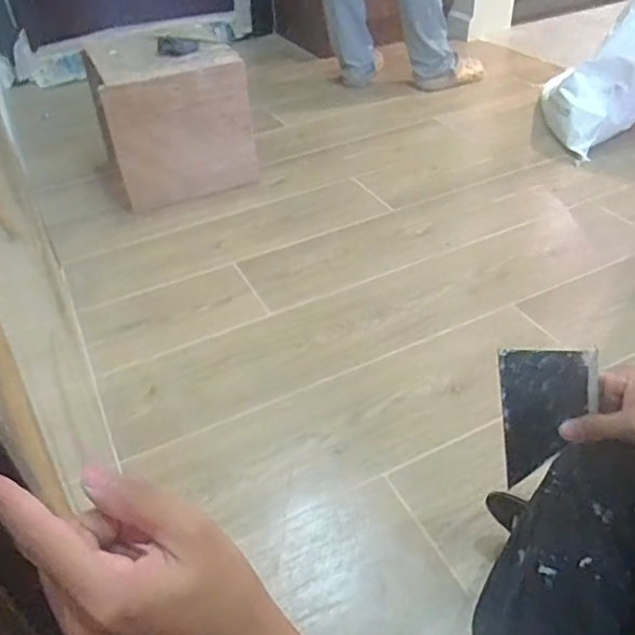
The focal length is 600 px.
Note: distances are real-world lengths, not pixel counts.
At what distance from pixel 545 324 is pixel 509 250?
0.216 meters

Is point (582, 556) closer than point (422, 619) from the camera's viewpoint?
Yes

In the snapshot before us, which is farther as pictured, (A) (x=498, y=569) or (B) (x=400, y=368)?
(B) (x=400, y=368)

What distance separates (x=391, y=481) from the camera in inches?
32.53

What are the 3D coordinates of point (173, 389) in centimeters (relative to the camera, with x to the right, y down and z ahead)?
(-24.0, 11.9, 99.9)

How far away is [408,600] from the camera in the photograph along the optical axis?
713 millimetres

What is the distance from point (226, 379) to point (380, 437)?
28.6cm

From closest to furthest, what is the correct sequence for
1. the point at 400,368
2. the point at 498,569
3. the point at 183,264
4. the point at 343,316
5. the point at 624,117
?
the point at 498,569
the point at 400,368
the point at 343,316
the point at 183,264
the point at 624,117

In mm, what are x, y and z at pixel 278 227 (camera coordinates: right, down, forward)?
(-91, -208, 1383)

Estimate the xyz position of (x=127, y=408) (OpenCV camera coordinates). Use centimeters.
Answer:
(-31.0, 14.8, 97.7)

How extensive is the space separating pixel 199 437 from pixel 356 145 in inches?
40.87

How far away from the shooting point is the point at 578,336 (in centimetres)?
103.5

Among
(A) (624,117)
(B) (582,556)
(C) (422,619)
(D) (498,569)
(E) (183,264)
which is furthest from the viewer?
(A) (624,117)

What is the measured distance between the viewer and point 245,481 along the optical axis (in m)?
0.851

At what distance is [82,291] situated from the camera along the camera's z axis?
119.7 cm

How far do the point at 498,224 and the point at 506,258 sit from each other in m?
0.155

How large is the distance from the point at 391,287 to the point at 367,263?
14.3 cm

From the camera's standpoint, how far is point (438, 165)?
62.08 inches

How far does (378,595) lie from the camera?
0.720 m

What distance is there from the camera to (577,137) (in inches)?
61.56

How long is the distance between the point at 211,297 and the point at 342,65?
1314mm

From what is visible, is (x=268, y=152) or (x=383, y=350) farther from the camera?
(x=268, y=152)

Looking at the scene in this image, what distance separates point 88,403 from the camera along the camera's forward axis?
975 mm
